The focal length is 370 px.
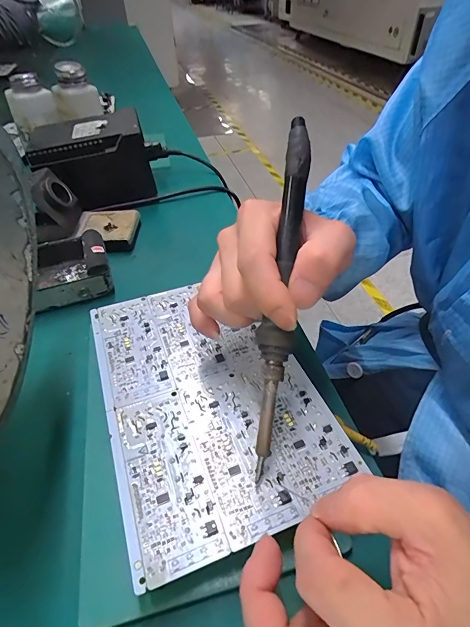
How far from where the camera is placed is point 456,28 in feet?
0.864

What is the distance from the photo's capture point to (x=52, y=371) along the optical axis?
0.984 feet

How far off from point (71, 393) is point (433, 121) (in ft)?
1.155

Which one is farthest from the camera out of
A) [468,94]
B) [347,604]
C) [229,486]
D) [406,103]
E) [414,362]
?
[414,362]

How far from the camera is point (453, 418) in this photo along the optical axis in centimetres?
35.0

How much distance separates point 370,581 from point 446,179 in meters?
0.310

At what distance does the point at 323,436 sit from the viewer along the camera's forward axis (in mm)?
229

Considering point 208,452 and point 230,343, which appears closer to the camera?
point 208,452

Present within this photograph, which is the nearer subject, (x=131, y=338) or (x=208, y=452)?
(x=208, y=452)

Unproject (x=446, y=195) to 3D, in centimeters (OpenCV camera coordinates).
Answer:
(18.5, -10.4, 32.6)

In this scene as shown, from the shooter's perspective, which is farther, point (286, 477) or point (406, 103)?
point (406, 103)

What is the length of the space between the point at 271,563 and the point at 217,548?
0.032 metres

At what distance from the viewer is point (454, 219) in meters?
0.334

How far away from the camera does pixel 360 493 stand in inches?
6.25

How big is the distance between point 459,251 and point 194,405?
0.894 ft

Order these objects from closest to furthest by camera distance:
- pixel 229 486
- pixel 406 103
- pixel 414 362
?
pixel 229 486
pixel 406 103
pixel 414 362

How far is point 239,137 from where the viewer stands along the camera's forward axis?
257.7 cm

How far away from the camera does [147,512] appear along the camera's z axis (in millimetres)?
199

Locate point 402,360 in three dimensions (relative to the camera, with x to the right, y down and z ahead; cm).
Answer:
(19.0, 5.3, 42.1)

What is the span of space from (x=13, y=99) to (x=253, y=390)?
1.745 ft

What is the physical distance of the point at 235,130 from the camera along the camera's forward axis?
2.648 metres

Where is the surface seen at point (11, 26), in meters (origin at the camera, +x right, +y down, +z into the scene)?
(-0.458, -0.588, 0.761)

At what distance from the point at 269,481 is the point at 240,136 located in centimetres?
272.9
